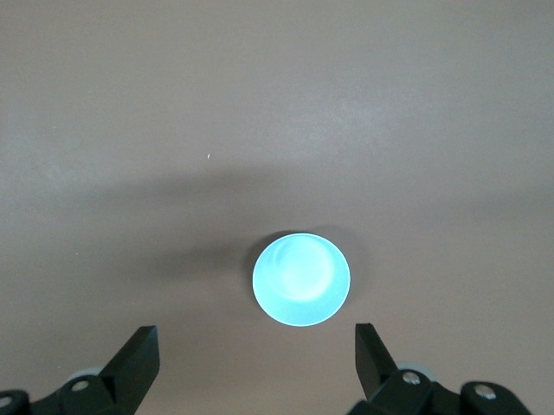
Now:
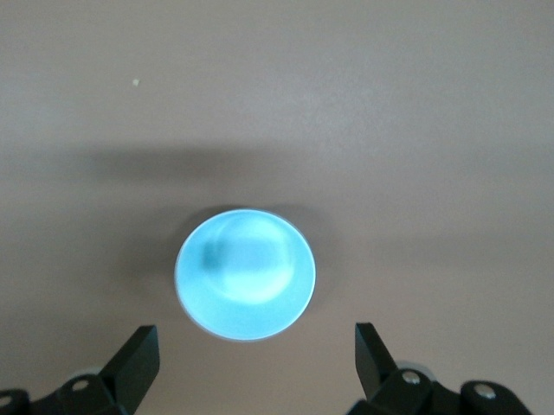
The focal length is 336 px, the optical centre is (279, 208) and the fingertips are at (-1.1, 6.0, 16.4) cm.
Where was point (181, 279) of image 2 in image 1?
[255, 287]
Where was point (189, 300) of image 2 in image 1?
[261, 300]
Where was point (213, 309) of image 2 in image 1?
[278, 305]
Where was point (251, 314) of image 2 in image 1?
[305, 307]
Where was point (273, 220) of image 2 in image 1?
[316, 239]
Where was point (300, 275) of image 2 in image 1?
[338, 279]
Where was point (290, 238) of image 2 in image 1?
[329, 252]
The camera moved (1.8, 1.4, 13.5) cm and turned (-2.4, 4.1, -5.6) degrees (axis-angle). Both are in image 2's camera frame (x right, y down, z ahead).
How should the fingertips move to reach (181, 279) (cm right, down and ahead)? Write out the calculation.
In image 1: (255, 287)
Lens distortion: small
With the camera's turn undone = (255, 287) rotated by (2.4, -4.1, 5.6) degrees = (224, 269)
Disparity in x = 224 - 181 = 43 px
Pixels from centre = 224 - 279 = -55 px
Depth = (focal length * move right - pixels from centre * move ahead) / disparity = (336 * 1.8 - (-55) * 13.5) / 43 = (604.8 - (-742.5)) / 43 = 1347.3 / 43 = 31.3 cm
Right of the camera = (x - centre x) * depth / focal length = (181 - 279) * 31.3 / 336 = -9.1 cm
Down from the camera = (y - centre y) * depth / focal length = (279 - 208) * 31.3 / 336 = 6.6 cm
From the fingertips = (right, down, depth) - fingertips = (-9.1, 6.6, 31.3) - (-1.1, 6.0, 16.4) = (-8.0, 0.6, 14.9) cm
Between the fingers? no
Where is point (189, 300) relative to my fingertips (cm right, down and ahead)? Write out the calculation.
In image 1: (261, 300)
Lens distortion: small
With the camera's turn undone = (261, 300) rotated by (2.4, -4.1, 5.6) degrees = (229, 282)
Disparity in x = 229 - 189 = 40 px
Pixels from centre = 229 - 279 = -50 px
Depth = (focal length * move right - pixels from centre * move ahead) / disparity = (336 * 1.8 - (-50) * 13.5) / 40 = (604.8 - (-675)) / 40 = 1279.8 / 40 = 32.0 cm
Right of the camera = (x - centre x) * depth / focal length = (189 - 279) * 32.0 / 336 = -8.6 cm
Down from the camera = (y - centre y) * depth / focal length = (300 - 208) * 32.0 / 336 = 8.8 cm
From the fingertips = (right, down, depth) - fingertips = (-8.6, 8.8, 32.0) - (-1.1, 6.0, 16.4) = (-7.5, 2.8, 15.6) cm
Between the fingers? no
